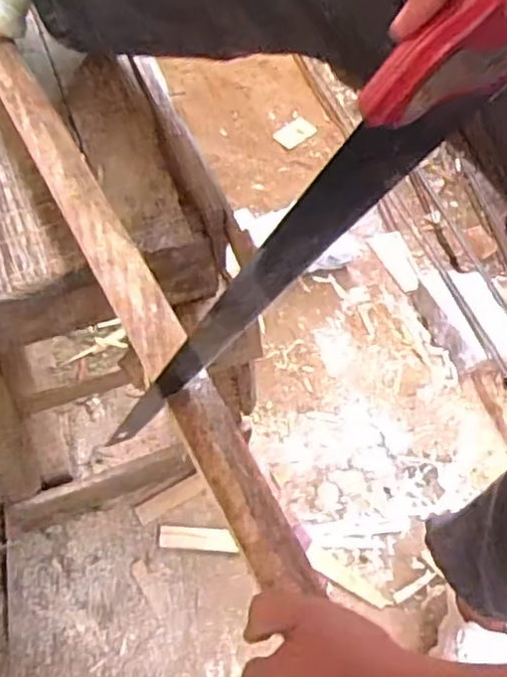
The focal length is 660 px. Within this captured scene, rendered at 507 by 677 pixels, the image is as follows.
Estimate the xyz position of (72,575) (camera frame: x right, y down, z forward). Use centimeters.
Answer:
(-29.3, 38.2, 107.9)

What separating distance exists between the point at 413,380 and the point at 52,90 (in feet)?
2.85

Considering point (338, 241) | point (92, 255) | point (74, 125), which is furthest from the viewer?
point (338, 241)

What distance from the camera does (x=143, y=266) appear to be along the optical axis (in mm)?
542

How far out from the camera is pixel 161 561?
1.11 m

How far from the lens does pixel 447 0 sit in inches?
10.34

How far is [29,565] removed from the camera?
1083mm

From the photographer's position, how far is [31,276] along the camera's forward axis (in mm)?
578

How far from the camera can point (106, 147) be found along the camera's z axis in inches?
25.60

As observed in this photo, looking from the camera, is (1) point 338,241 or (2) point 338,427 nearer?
(2) point 338,427

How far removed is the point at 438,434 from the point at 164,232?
80.1cm

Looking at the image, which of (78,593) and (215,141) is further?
(215,141)

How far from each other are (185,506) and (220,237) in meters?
0.61

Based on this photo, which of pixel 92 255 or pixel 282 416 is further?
pixel 282 416

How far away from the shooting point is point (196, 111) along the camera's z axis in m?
1.50

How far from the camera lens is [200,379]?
1.631ft

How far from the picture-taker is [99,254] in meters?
0.55

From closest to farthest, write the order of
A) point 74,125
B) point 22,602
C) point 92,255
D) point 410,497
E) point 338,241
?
point 92,255 < point 74,125 < point 22,602 < point 410,497 < point 338,241

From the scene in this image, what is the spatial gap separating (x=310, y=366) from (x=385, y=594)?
16.70 inches

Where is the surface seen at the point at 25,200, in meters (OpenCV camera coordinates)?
(-0.219, -0.133, 0.623)

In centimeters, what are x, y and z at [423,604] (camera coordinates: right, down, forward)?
(27.4, 42.8, 108.2)

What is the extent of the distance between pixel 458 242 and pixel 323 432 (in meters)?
0.55

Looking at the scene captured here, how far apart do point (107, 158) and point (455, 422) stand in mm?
857
